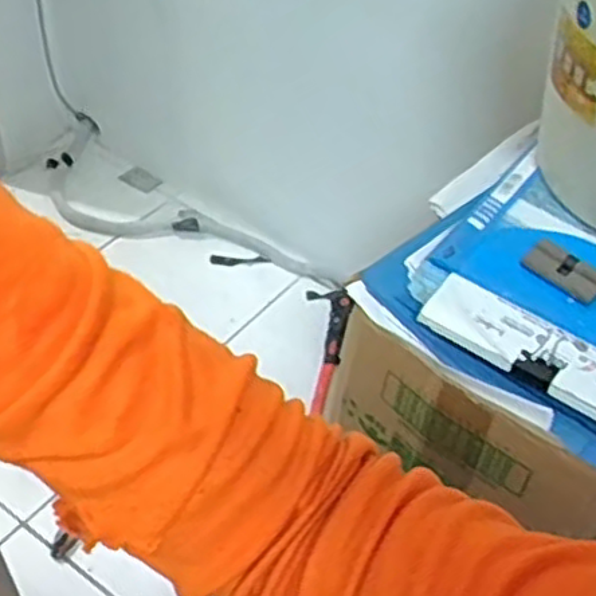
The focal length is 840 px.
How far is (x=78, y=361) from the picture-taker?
29.2 cm

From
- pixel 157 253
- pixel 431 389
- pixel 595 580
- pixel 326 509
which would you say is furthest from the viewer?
pixel 157 253

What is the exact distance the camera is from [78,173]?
60.01 inches

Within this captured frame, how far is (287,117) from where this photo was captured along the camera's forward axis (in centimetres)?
136.6

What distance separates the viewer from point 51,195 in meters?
1.479

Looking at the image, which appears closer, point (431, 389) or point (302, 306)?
point (431, 389)

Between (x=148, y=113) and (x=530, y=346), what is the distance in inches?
41.23

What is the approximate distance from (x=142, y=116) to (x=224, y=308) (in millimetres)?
416

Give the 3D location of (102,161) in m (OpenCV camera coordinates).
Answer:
(-0.360, -0.251, 1.563)

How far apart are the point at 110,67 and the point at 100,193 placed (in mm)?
219

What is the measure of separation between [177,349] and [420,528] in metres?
0.120

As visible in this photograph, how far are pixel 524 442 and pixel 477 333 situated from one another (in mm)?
92

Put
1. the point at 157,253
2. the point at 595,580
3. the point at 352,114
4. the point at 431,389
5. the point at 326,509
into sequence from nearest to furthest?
the point at 595,580, the point at 326,509, the point at 431,389, the point at 352,114, the point at 157,253

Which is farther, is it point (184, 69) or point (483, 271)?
point (184, 69)

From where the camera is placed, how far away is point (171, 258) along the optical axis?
1402mm

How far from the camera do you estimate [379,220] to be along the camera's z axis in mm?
1393

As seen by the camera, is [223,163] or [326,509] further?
[223,163]

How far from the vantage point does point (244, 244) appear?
142.3cm

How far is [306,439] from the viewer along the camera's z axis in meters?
0.359

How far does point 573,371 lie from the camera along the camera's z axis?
0.634 metres

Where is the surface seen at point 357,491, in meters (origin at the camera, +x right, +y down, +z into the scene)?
(0.026, 0.083, 0.358)

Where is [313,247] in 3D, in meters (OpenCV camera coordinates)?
(0.028, -0.092, 1.547)

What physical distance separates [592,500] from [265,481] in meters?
0.373
